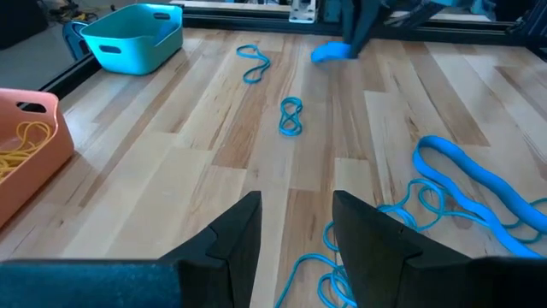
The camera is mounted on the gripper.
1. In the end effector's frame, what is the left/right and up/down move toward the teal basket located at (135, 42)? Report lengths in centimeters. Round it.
Left: 20 centimeters, up: 7 centimeters
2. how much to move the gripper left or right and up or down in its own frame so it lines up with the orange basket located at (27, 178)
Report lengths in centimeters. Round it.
Left: 22 centimeters, down: 4 centimeters
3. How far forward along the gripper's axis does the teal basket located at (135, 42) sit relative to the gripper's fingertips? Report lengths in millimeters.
307 millimeters
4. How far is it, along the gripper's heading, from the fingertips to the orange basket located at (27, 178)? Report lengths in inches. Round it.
5 inches
